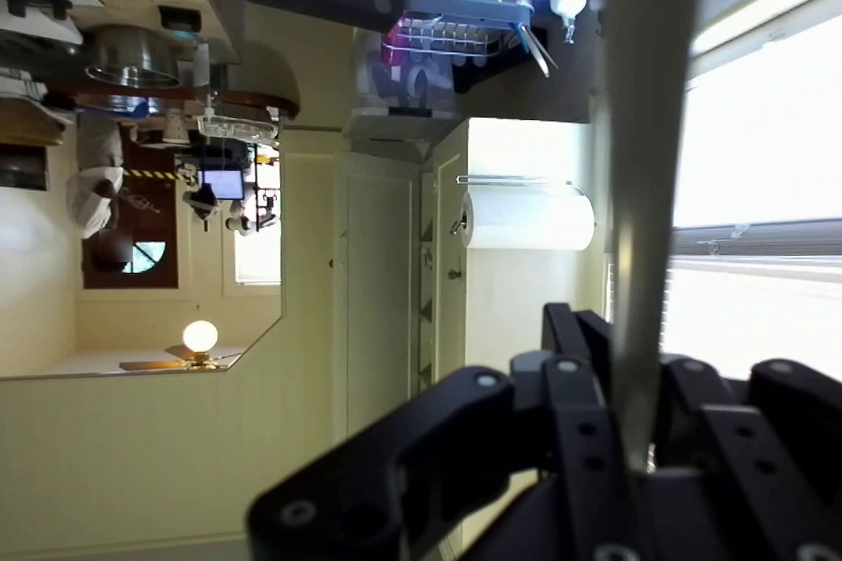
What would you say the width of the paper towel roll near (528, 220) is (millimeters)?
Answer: Maybe 147 mm.
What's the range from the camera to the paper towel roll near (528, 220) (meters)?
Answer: It's about 1.285 m away.
